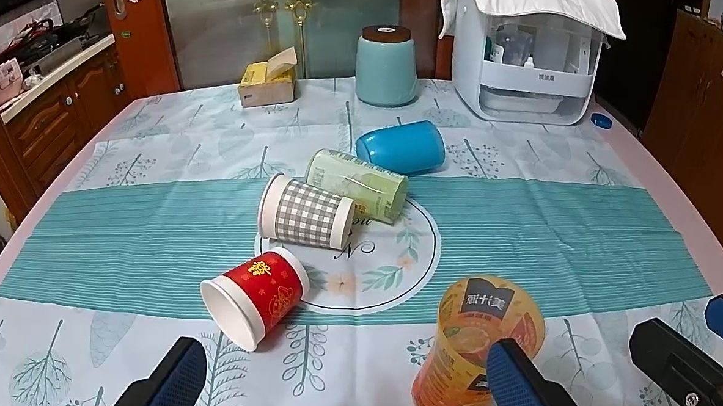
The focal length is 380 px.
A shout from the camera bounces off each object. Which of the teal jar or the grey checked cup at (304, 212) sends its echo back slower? the teal jar
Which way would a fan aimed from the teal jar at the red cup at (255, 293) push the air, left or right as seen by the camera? left
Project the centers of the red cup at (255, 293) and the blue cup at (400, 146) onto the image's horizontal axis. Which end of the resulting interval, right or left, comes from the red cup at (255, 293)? left
